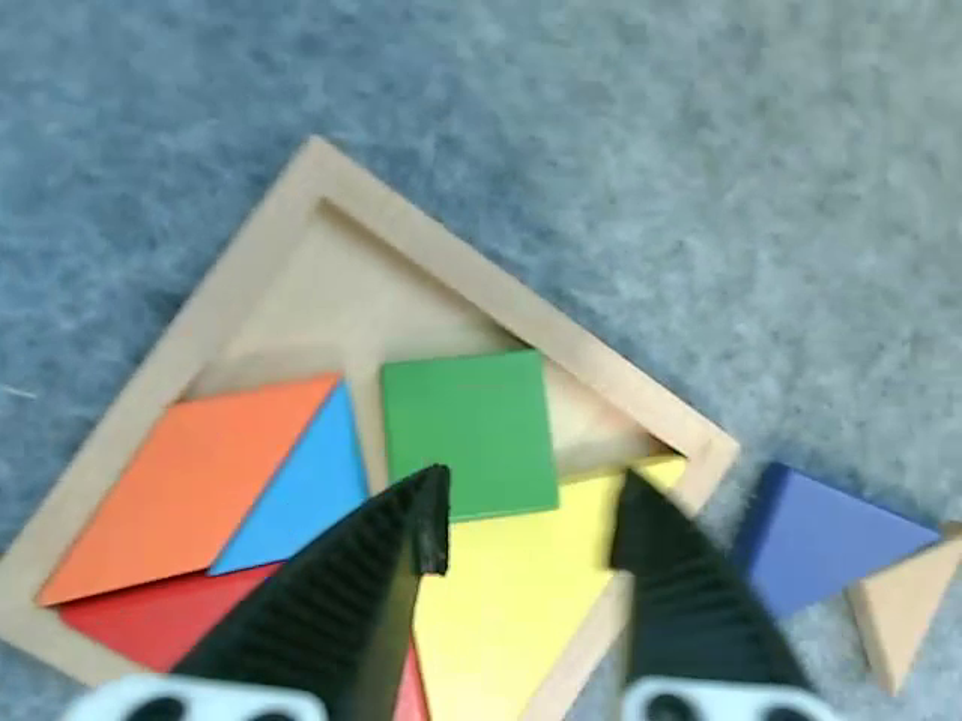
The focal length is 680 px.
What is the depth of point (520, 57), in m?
0.157
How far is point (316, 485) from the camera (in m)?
0.145
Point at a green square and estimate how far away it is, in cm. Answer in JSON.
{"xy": [469, 433], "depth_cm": 15.0}
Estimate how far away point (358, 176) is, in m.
0.144
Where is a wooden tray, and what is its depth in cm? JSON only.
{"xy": [211, 310], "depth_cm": 14.1}
